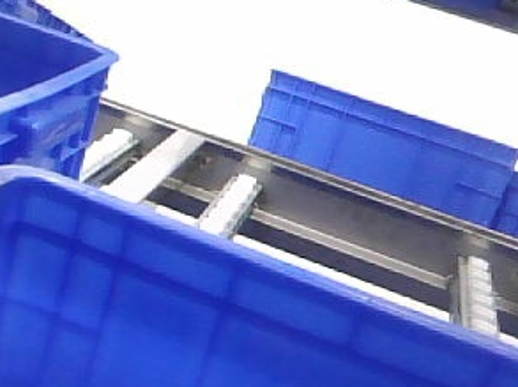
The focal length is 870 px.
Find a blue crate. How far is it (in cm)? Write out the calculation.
Pixel: (453, 170)
Edges: (262, 107), (505, 189)
Size in the image = sqrt((505 - 262)^2 + (189 - 107)^2) = 256 px
True size ≈ 42.3 cm
Distance from the camera = focal length * true size / size in the image = 870 * 42.3 / 256 = 143.8 cm
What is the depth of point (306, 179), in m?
1.133
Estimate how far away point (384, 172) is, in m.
1.483
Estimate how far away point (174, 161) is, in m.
1.028
